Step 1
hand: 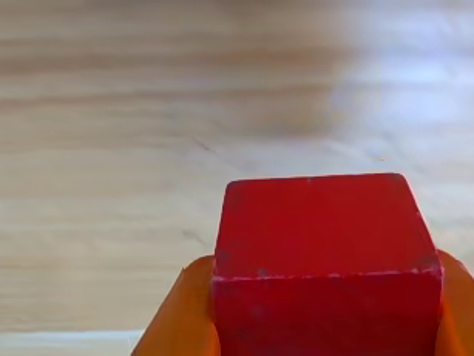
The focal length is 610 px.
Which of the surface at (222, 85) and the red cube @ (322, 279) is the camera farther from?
It's the surface at (222, 85).

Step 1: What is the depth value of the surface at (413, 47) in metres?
0.194 metres.

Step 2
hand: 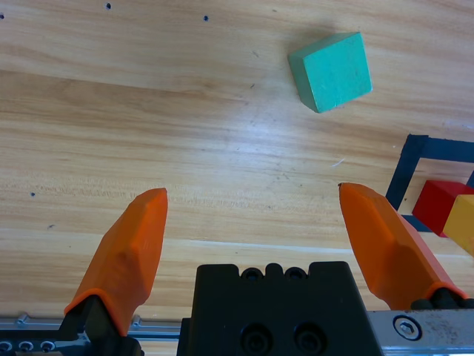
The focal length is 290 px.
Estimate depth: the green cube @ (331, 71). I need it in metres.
Close to 0.192 metres.

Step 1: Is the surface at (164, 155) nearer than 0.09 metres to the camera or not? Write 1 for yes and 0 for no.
0

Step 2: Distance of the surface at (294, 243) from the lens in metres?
I'd estimate 0.300 metres.

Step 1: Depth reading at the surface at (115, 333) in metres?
Roughly 0.246 metres from the viewpoint.

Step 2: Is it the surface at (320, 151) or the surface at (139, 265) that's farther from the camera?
The surface at (320, 151).

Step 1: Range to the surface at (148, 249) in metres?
It's about 0.229 metres away.

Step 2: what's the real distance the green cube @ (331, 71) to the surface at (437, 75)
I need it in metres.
Looks like 0.116 metres.

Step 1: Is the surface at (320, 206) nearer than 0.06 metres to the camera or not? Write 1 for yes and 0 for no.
0

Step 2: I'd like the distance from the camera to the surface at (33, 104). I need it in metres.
That's 0.220 metres.

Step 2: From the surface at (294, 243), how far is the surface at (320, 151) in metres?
Somewhere around 0.101 metres.

